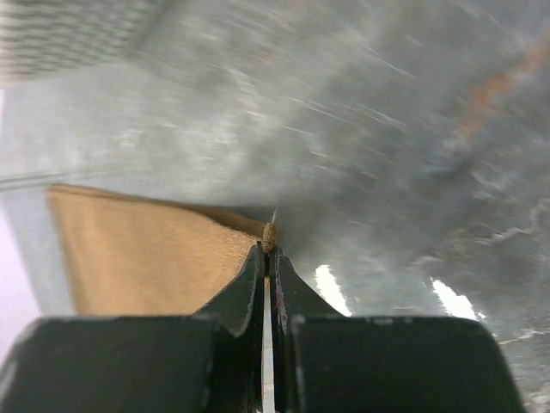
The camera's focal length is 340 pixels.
Input: the surface at (405, 80) vs the surface at (333, 165), which is further away
Output: surface at (333, 165)
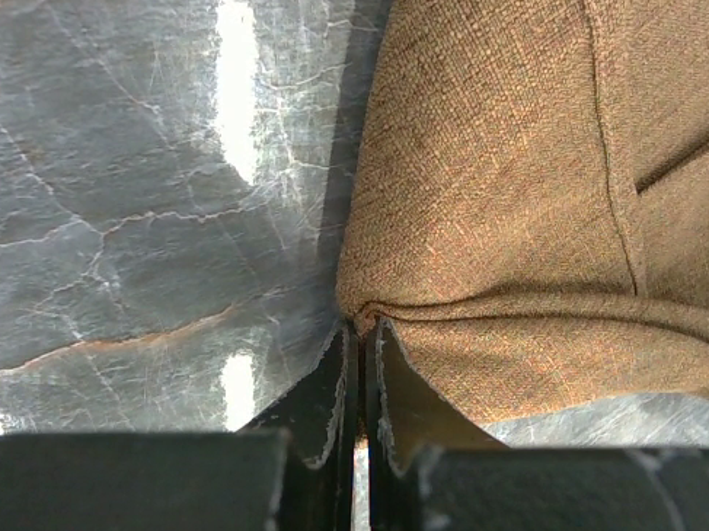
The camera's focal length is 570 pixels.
Input: the surface at (9, 201) vs the surface at (74, 380), which is further away
Output: surface at (74, 380)
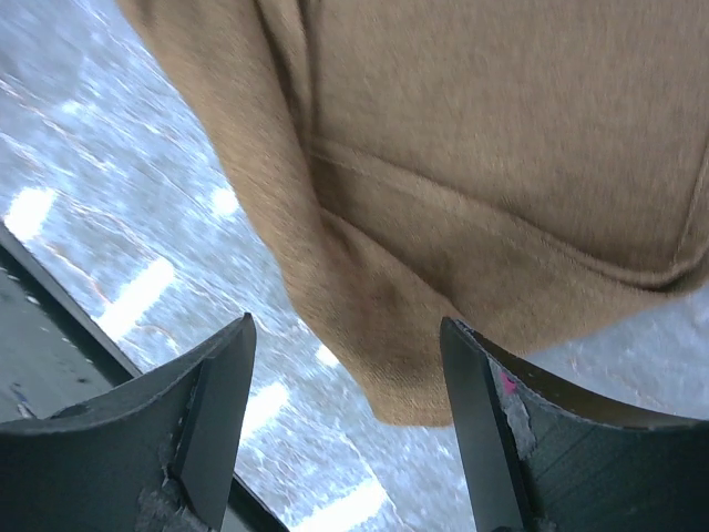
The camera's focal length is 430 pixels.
Input: the surface at (537, 205) vs the surface at (181, 466), which is further away
Output: surface at (537, 205)
